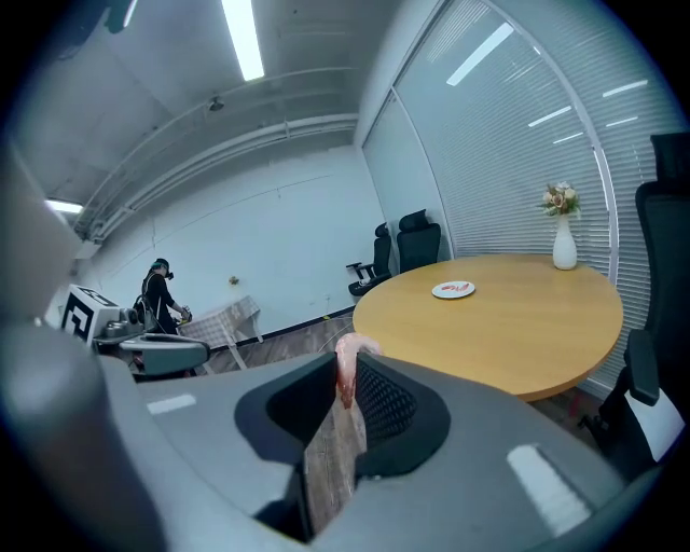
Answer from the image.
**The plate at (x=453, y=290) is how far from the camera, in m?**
It's 0.527 m away.

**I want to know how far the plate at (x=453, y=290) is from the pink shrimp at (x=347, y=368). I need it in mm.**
It's about 572 mm.

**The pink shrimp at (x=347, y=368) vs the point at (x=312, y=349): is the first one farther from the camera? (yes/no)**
No

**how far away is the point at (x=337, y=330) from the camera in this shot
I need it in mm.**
2033 mm or so.

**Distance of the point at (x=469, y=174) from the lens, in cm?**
Depth: 80.7 cm.

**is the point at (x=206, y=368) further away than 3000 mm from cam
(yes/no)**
No

